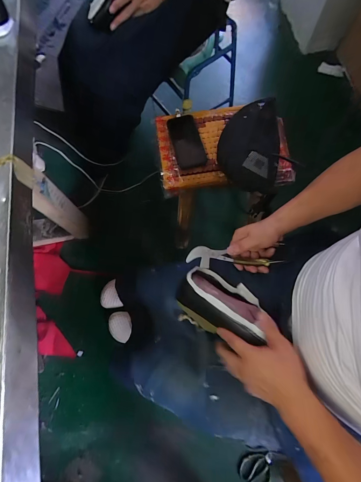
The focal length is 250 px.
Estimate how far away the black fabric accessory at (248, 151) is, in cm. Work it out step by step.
Edge pixels: (260, 99), (260, 193)
Real span: about 24.7 cm
Apparent span = 193 - 99 = 94 px
Depth = focal length * real span / apparent span = 250 * 24.7 / 94 = 65.7 cm
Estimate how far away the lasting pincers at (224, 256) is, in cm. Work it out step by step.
Edge pixels: (193, 248), (280, 262)
Real span: about 17.9 cm
Apparent span = sqrt((280 - 193)^2 + (262 - 248)^2) = 88 px
Depth = focal length * real span / apparent span = 250 * 17.9 / 88 = 50.9 cm
